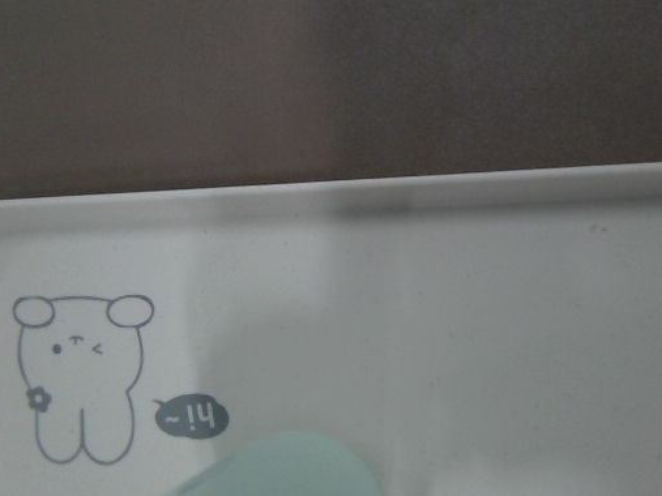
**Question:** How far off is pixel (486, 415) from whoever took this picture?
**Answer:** 19.2 cm

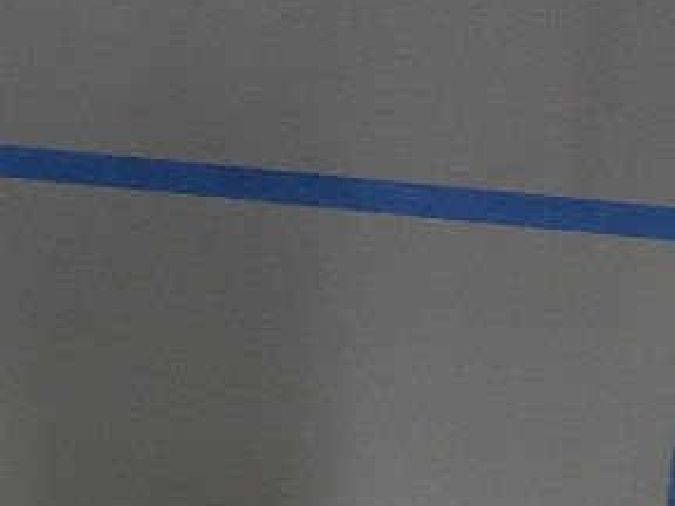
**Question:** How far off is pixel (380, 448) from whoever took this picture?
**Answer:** 33.3 cm

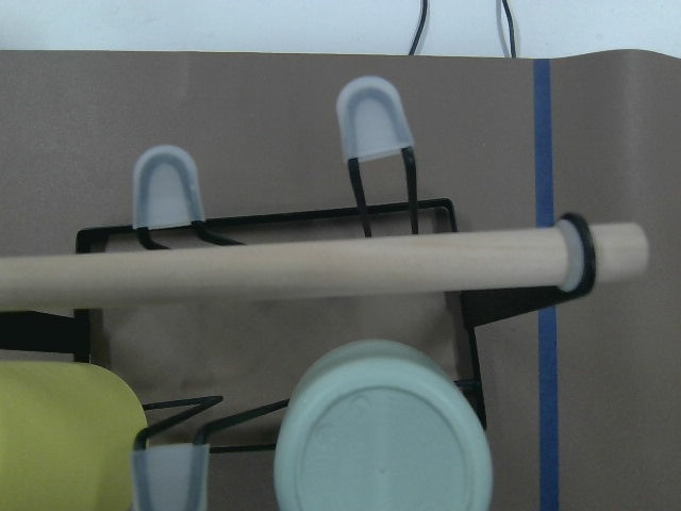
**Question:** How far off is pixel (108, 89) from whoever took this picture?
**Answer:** 33.4 cm

